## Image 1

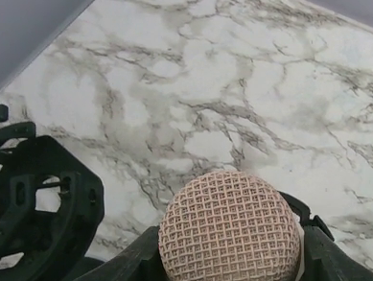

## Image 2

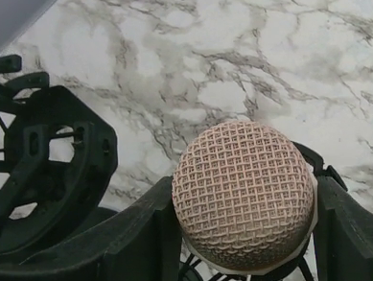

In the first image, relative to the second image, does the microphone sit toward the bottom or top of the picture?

bottom

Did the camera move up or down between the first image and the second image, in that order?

down

